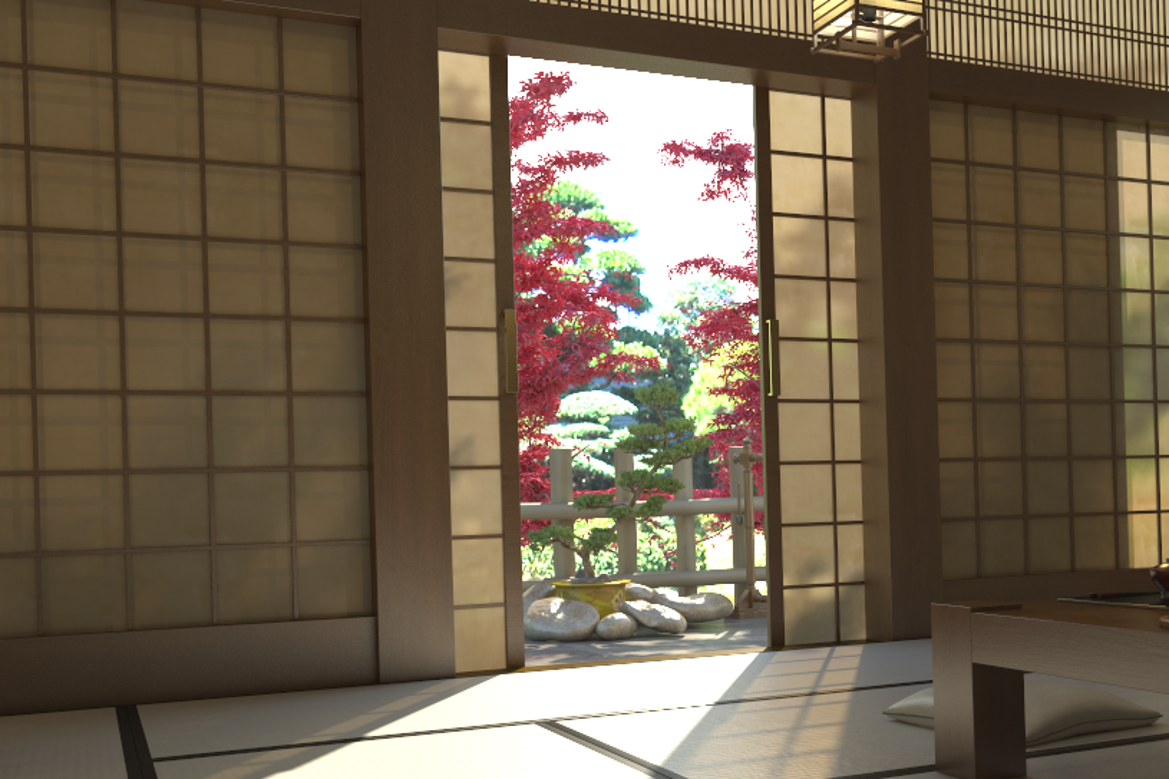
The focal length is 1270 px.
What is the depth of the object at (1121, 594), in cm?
275.9
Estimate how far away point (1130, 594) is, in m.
2.74
